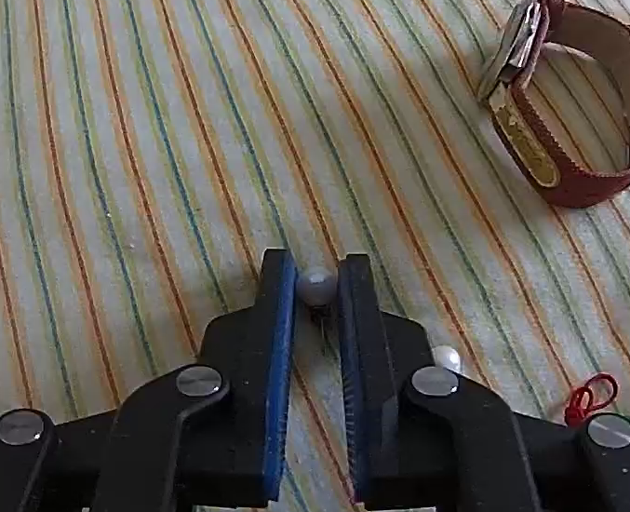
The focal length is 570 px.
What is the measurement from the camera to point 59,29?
0.143m

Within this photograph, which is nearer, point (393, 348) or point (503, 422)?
point (503, 422)

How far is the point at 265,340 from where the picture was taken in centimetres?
9.5

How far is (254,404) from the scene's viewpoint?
0.273 ft

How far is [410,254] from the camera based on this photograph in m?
0.131

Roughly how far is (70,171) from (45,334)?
0.132ft

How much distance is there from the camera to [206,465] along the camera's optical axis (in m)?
0.074

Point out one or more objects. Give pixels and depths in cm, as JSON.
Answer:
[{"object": "pearl earring", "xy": [315, 285], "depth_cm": 12.2}, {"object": "striped blanket", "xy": [123, 58], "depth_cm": 14.2}]

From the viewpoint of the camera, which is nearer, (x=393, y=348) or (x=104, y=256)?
(x=393, y=348)

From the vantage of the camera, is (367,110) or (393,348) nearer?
(393,348)

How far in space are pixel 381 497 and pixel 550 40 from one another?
0.446 ft

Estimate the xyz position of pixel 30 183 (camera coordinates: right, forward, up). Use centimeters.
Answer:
(-6.9, 12.6, 1.5)

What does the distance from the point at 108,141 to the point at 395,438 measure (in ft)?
0.319

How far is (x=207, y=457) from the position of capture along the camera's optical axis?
0.075 meters

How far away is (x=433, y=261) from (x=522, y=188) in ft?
0.106

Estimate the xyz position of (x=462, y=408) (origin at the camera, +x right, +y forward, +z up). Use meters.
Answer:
(0.021, 0.079, -0.023)

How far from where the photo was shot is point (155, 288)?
0.401 ft

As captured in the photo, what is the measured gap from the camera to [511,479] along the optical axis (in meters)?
0.066
